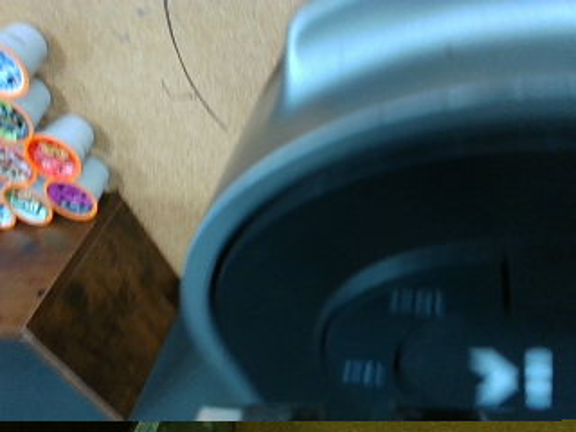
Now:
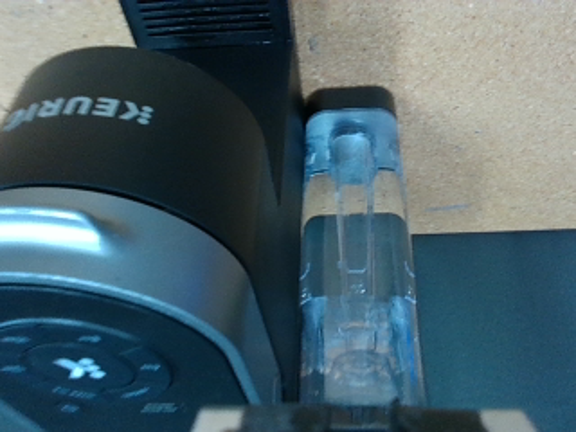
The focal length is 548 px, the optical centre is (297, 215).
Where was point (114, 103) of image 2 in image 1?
out of view
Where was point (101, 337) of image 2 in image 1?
out of view
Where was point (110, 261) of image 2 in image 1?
out of view
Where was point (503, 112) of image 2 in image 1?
out of view
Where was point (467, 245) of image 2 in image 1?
out of view
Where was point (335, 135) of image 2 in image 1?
out of view
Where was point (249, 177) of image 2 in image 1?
out of view
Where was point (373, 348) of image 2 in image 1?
out of view
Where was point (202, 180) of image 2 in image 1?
out of view
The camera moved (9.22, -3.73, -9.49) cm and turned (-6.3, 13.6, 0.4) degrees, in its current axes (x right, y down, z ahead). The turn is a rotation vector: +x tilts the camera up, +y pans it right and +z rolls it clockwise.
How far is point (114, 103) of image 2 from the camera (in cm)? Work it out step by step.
Match in image 1: out of view, so can't triangulate
Depth ≈ 20.3 cm
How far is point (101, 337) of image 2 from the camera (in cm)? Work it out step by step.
Match in image 1: out of view, so can't triangulate
Depth ≈ 18.2 cm
